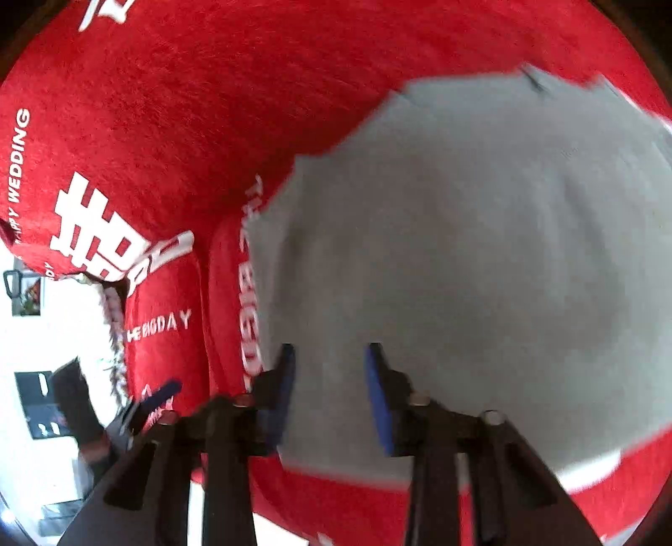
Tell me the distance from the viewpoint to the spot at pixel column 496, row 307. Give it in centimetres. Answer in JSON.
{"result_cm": 12.4}
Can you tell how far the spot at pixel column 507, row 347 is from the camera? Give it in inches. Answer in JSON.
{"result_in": 4.6}
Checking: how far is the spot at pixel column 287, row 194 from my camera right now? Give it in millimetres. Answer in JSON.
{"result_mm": 223}
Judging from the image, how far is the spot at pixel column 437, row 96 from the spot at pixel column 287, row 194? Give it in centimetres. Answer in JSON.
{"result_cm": 15.9}
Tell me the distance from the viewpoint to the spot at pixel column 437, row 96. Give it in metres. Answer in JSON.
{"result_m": 0.155}
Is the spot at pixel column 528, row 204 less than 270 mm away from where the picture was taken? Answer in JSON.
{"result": true}
